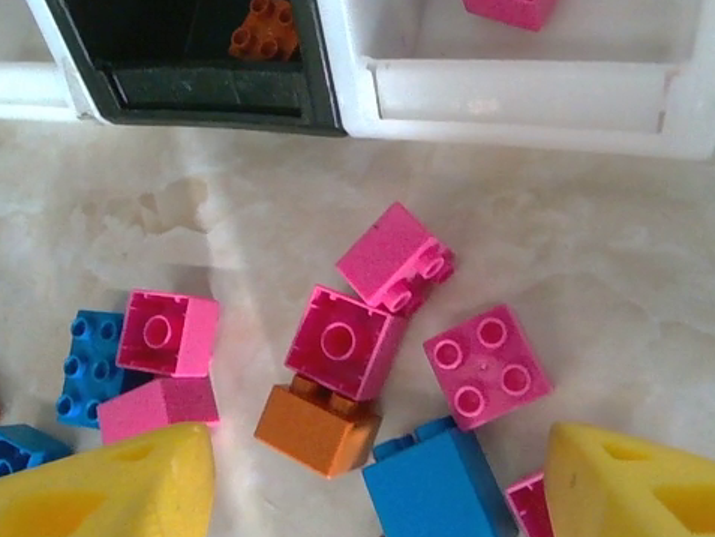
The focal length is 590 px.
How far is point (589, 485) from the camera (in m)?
0.08
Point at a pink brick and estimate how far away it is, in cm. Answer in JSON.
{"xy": [487, 369], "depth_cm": 19.1}
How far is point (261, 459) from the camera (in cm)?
23.1
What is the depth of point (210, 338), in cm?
24.7
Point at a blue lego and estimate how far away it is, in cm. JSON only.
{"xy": [441, 507], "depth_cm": 17.3}
